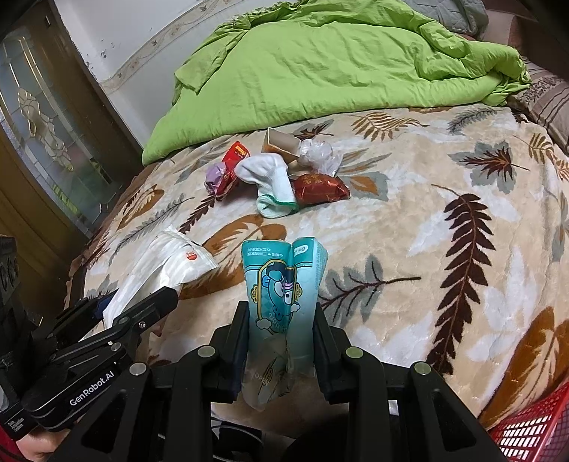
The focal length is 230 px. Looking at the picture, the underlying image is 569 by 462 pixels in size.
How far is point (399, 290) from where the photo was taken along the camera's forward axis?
0.549 feet

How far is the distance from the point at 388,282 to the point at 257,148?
40.7 cm

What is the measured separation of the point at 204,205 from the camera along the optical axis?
15.07 inches

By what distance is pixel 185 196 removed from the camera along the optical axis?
1.384 ft

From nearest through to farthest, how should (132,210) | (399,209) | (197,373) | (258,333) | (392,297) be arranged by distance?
(197,373) → (258,333) → (392,297) → (399,209) → (132,210)

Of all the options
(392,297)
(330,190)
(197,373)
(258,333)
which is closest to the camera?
(197,373)

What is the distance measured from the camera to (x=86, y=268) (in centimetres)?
42.5

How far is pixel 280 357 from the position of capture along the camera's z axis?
0.10 m

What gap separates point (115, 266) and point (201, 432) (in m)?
0.45

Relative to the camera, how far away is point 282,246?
4.78 inches

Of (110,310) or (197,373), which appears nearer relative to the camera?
(197,373)

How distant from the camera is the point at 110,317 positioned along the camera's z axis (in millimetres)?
120

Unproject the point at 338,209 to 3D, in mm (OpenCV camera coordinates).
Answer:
(63, -25, 264)

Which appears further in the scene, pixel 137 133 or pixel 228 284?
pixel 137 133

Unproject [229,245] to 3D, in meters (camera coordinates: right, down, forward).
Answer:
(-0.069, 0.018, 0.283)

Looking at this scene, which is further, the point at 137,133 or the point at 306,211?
the point at 137,133

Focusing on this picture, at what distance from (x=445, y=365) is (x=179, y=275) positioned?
0.21 metres

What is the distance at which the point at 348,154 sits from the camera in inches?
13.53

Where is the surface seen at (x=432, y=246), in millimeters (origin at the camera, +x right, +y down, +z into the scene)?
(138, 12, 181)

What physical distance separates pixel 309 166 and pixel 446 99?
0.40m

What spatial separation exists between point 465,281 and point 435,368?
7.6 centimetres

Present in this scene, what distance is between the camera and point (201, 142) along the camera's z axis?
64.7 cm

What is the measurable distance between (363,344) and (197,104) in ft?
2.39
